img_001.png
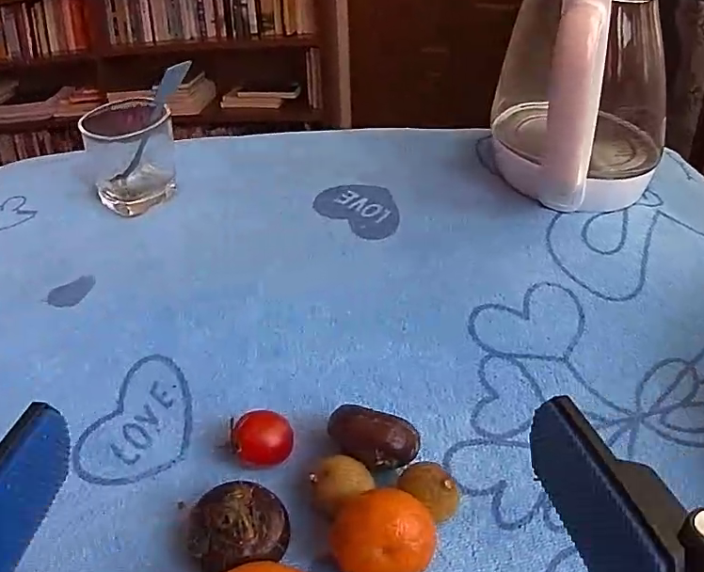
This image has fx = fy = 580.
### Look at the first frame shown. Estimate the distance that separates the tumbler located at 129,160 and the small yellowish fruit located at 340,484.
Approximately 0.303 m

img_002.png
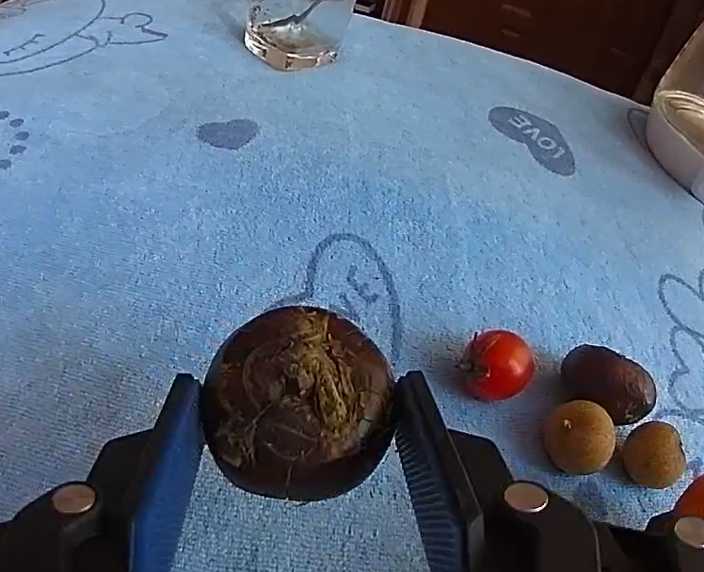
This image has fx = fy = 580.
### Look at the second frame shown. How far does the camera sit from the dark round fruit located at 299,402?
Approximately 0.108 m

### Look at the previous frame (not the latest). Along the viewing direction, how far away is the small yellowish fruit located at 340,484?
Approximately 0.225 m

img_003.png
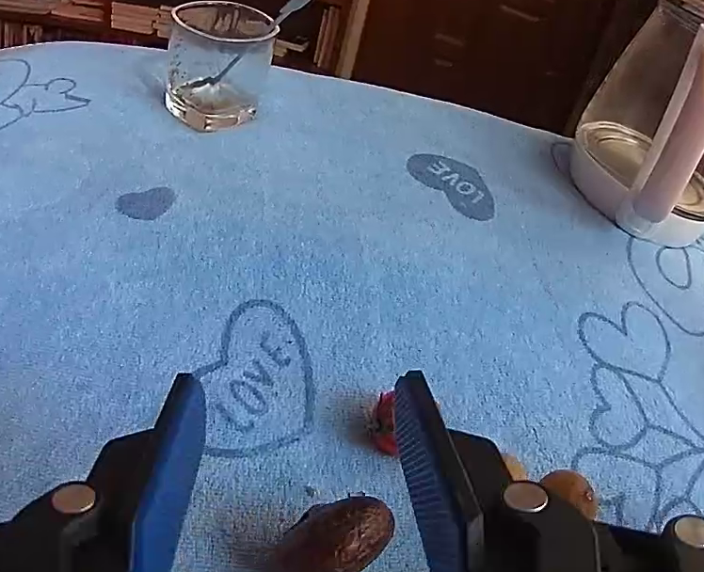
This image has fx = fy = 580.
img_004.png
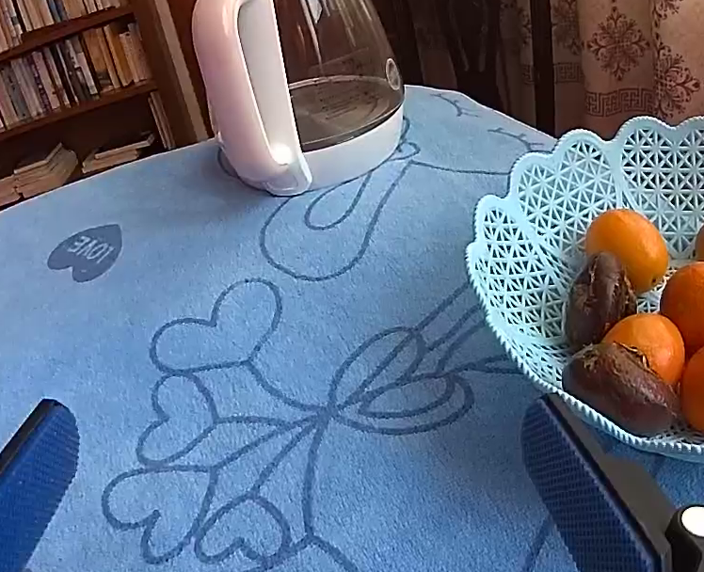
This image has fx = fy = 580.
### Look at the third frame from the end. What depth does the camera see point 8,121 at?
Approximately 0.248 m

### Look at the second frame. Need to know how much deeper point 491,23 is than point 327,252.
Approximately 1.569 m

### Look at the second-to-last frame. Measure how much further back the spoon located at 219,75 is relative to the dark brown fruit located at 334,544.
Approximately 0.213 m

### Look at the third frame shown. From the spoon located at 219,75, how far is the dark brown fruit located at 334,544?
Approximately 0.311 m

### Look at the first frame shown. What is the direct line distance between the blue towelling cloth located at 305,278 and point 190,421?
Approximately 0.127 m

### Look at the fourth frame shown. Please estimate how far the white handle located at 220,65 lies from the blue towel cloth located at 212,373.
Approximately 0.172 m

